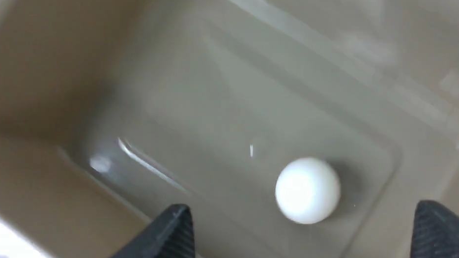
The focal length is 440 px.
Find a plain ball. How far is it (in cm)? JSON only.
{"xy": [308, 181], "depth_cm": 24.1}
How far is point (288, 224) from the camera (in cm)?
28.4
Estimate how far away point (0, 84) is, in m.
0.242
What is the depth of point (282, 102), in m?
0.290
